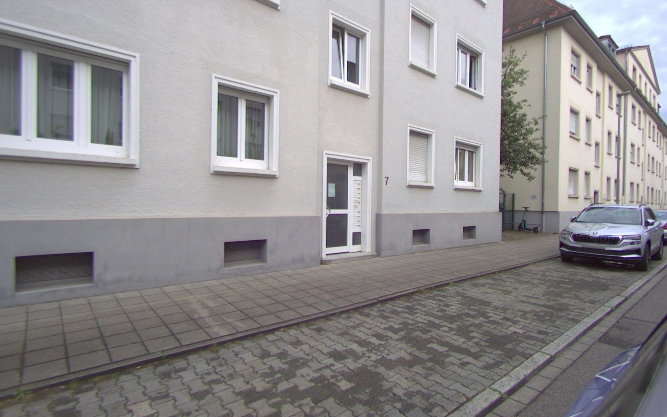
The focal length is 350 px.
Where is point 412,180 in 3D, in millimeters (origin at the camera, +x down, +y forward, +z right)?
(-737, 9437, 2145)

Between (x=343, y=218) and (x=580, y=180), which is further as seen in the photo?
(x=580, y=180)

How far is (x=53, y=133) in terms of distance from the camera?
185 inches

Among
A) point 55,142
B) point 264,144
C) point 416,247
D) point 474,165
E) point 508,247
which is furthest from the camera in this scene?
point 474,165

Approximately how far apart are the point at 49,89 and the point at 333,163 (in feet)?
17.0

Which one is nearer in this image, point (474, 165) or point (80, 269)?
point (80, 269)

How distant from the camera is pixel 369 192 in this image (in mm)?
8485

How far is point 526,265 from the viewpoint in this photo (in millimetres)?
8629

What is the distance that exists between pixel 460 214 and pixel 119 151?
30.3 ft

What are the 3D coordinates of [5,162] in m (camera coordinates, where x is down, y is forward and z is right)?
(-0.53, 4.11, -3.95)

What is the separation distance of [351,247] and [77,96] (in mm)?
5901

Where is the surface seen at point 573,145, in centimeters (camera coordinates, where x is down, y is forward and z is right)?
(-321, 1845, 1270)

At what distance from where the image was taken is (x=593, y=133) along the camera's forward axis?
20.8 meters

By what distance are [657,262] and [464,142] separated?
19.7 feet

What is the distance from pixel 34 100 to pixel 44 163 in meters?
0.83

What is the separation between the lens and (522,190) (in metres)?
18.6

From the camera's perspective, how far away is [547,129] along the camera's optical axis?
57.6ft

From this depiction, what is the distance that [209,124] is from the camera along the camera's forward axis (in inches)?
226

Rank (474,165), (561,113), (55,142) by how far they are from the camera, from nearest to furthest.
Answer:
(55,142)
(474,165)
(561,113)

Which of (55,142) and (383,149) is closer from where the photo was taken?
(55,142)

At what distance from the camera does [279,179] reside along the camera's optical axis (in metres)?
6.66

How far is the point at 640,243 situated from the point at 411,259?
541cm

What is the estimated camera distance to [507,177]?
19.1 m
